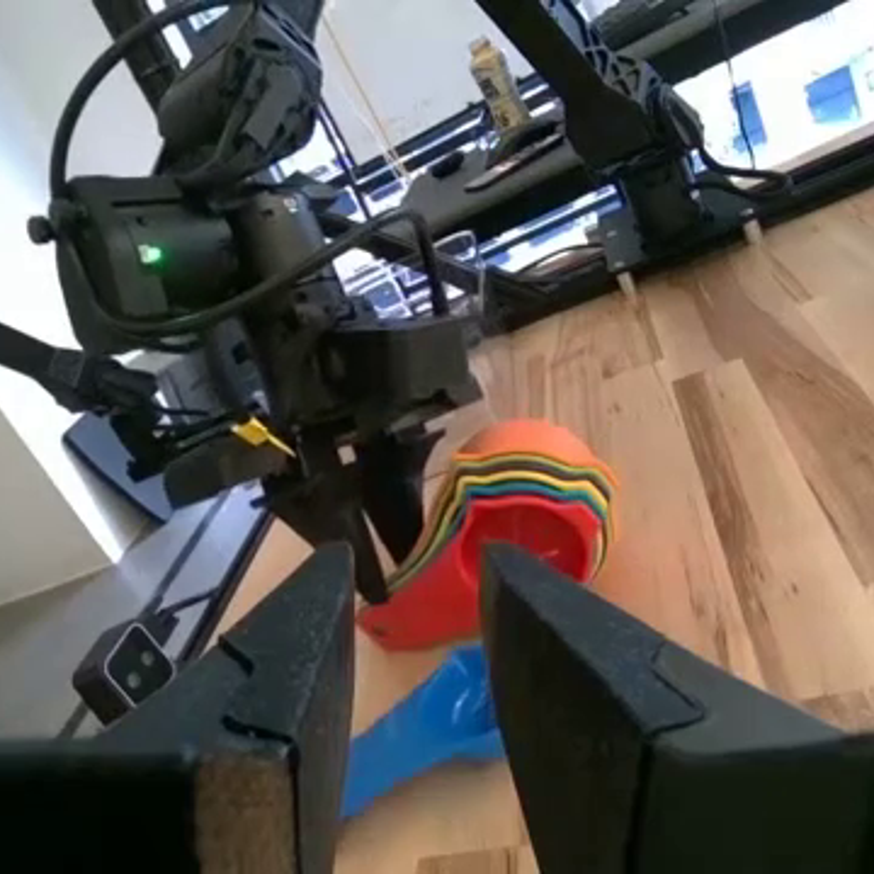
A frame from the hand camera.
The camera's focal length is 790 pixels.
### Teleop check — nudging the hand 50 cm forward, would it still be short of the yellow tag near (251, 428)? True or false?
False

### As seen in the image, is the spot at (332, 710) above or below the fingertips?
Below

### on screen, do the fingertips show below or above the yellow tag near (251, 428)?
Below

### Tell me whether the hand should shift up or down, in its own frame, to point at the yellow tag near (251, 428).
Down

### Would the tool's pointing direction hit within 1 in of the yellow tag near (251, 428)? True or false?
False

